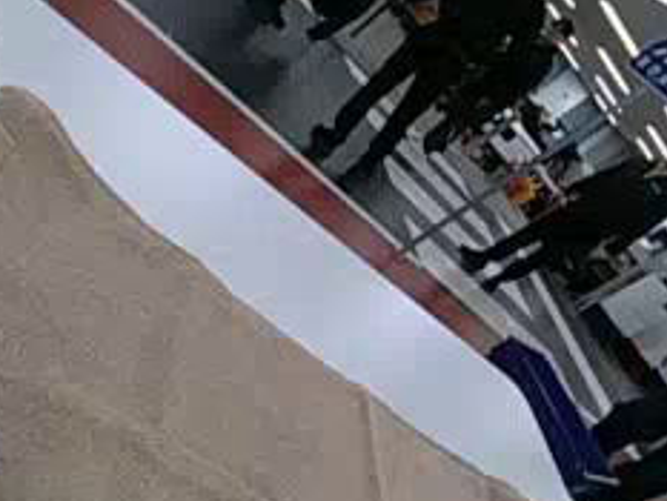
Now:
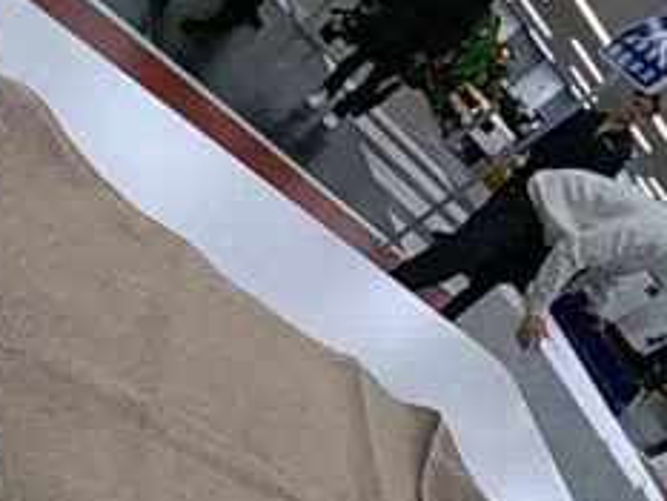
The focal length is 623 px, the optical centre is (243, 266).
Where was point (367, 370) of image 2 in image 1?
[378, 398]
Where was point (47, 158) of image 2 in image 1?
[53, 171]
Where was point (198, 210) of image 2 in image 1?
[209, 225]
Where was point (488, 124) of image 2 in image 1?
[509, 132]
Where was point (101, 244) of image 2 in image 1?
[106, 263]
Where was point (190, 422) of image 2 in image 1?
[190, 455]
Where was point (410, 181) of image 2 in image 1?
[428, 187]
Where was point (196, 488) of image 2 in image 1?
out of view
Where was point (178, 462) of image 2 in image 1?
[176, 499]
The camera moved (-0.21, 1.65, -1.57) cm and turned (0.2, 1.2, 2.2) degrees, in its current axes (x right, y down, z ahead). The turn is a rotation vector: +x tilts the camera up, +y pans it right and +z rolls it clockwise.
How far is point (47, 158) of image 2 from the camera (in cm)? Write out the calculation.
Same point in image 1: (53, 171)
Lens distortion: small
Without the rotation = (53, 171) rotated by (-0.2, -1.2, -2.2) degrees = (35, 180)
Disparity in y = 180 - 158 = 22 px
Pixels from centre = 180 - 266 = -86 px
Depth = (focal length · move down - pixels from centre · move ahead) / disparity = (623 · 1.65 - (-86) · (-1.57)) / 22 = (1027.95 - 135.02) / 22 = 892.93 / 22 = 40.6 cm
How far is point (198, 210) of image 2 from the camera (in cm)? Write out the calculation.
Same point in image 1: (209, 225)
Lens distortion: small
Without the rotation = (209, 225) rotated by (-0.2, -1.2, -2.2) degrees = (194, 229)
Disparity in y = 229 - 210 = 19 px
Pixels from centre = 229 - 266 = -37 px
Depth = (focal length · move down - pixels from centre · move ahead) / disparity = (623 · 1.65 - (-37) · (-1.57)) / 19 = (1027.95 - 58.09) / 19 = 969.86 / 19 = 51.0 cm
